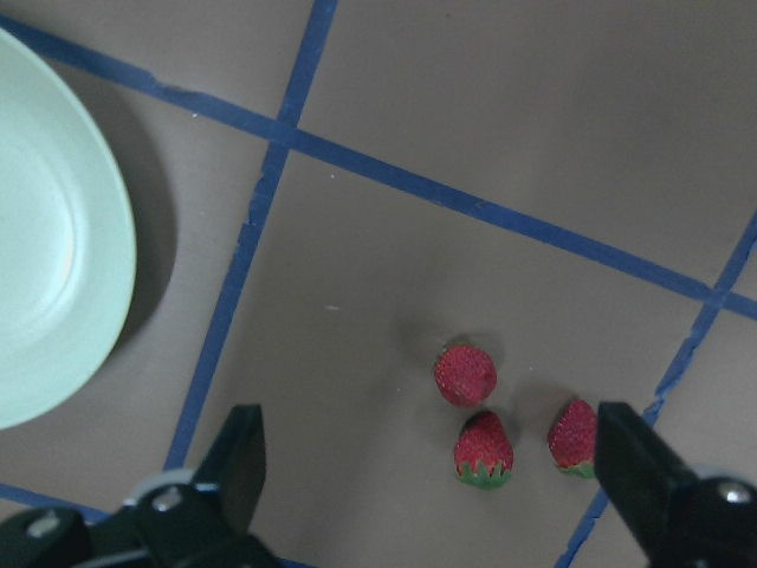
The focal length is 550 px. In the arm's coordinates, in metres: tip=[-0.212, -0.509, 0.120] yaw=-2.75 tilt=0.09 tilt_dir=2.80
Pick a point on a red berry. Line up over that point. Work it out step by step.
Red berry: at (464, 372)
Where the gripper would land: (398, 291)
Offset right in the image: about 0.030 m
Offset up in the image: about -0.034 m
Image right, in the arm's axes = (cos(yaw), sin(yaw)) = (cos(-2.75), sin(-2.75)) = (-0.924, -0.382)
Image up, in the arm's axes = (-sin(yaw), cos(yaw)) = (0.382, -0.924)
Move = offset right * image right + offset up * image up = 0.030 * (-0.924, -0.382) + (-0.034) * (0.382, -0.924) = (-0.041, 0.020) m
Target = tip + move = (-0.212, -0.509) + (-0.041, 0.020) = (-0.253, -0.489) m
Length of the move = sqrt((-0.041)^2 + 0.020^2) = 0.046 m
Lined up before the move (within 0.02 m)? 0.046 >= 0.02, so no
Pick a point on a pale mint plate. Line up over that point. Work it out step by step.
Pale mint plate: at (66, 225)
Where the gripper would land: (398, 291)
Offset right in the image: about -0.156 m
Offset up in the image: about 0.039 m
Image right, in the arm's axes = (cos(yaw), sin(yaw)) = (cos(-2.75), sin(-2.75)) = (-0.924, -0.382)
Image up, in the arm's axes = (-sin(yaw), cos(yaw)) = (0.382, -0.924)
Move = offset right * image right + offset up * image up = -0.156 * (-0.924, -0.382) + 0.039 * (0.382, -0.924) = (0.159, 0.024) m
Target = tip + move = (-0.212, -0.509) + (0.159, 0.024) = (-0.053, -0.485) m
Length of the move = sqrt(0.159^2 + 0.024^2) = 0.161 m
Lined up before the move (within 0.02 m)? 0.161 >= 0.02, so no
